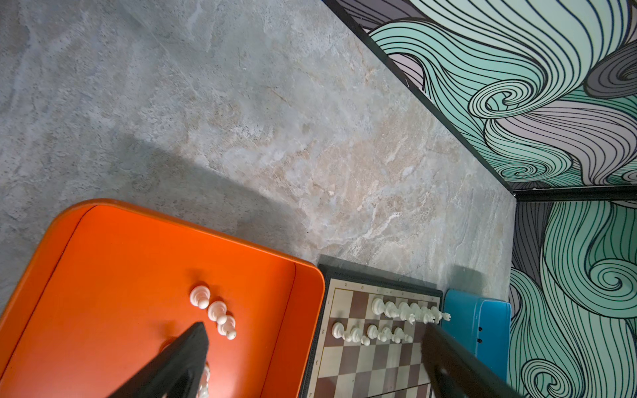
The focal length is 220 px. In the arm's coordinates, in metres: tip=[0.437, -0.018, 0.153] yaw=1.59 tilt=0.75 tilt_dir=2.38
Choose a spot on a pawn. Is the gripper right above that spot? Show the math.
Pawn: pixel (226, 330)
Spot straight below the gripper: (229, 268)
Gap right in the picture ≈ -0.005 m
Gap up in the picture ≈ -0.048 m
Picture right, in the arm's axes = (cos(yaw), sin(yaw)) = (cos(1.59), sin(1.59)) = (-0.019, 1.000)
Picture up, in the arm's axes = (-sin(yaw), cos(yaw)) = (-1.000, -0.019)
Move = gap right × picture right + gap up × picture up = -0.005 × (-0.019, 1.000) + (-0.048) × (-1.000, -0.019) = (0.048, -0.004) m
New position = tip + move = (0.437, -0.018) + (0.048, -0.004) = (0.485, -0.022) m
Length of the move = √(0.048² + (-0.004)²) = 0.048 m
Lined up (within 0.02 m)? 0.048 ≥ 0.02, so no
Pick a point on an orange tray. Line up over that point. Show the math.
Orange tray: pixel (98, 305)
Spot straight below the gripper: (229, 268)
Gap right in the picture ≈ -0.090 m
Gap up in the picture ≈ -0.014 m
Picture right, in the arm's axes = (cos(yaw), sin(yaw)) = (cos(1.59), sin(1.59)) = (-0.019, 1.000)
Picture up, in the arm's axes = (-sin(yaw), cos(yaw)) = (-1.000, -0.019)
Move = gap right × picture right + gap up × picture up = -0.090 × (-0.019, 1.000) + (-0.014) × (-1.000, -0.019) = (0.016, -0.090) m
New position = tip + move = (0.437, -0.018) + (0.016, -0.090) = (0.453, -0.108) m
Length of the move = √(0.016² + (-0.090)²) = 0.091 m
Lined up before moving (within 0.02 m)? 0.091 ≥ 0.02, so no
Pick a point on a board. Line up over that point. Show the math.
Board: pixel (379, 369)
Spot straight below the gripper: (229, 268)
Gap right in the picture ≈ 0.201 m
Gap up in the picture ≈ -0.155 m
Picture right, in the arm's axes = (cos(yaw), sin(yaw)) = (cos(1.59), sin(1.59)) = (-0.019, 1.000)
Picture up, in the arm's axes = (-sin(yaw), cos(yaw)) = (-1.000, -0.019)
Move = gap right × picture right + gap up × picture up = 0.201 × (-0.019, 1.000) + (-0.155) × (-1.000, -0.019) = (0.151, 0.204) m
New position = tip + move = (0.437, -0.018) + (0.151, 0.204) = (0.588, 0.186) m
Length of the move = √(0.151² + 0.204²) = 0.254 m
Lined up before moving (within 0.02 m)? 0.254 ≥ 0.02, so no
